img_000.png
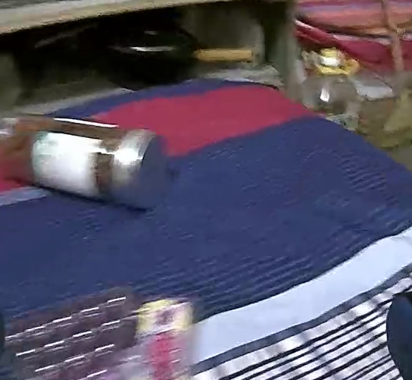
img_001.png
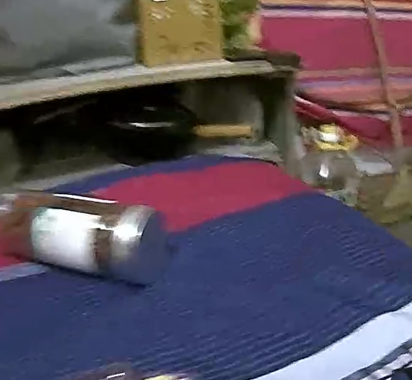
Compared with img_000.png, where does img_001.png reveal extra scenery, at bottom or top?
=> top
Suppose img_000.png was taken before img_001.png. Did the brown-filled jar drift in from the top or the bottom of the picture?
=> the top
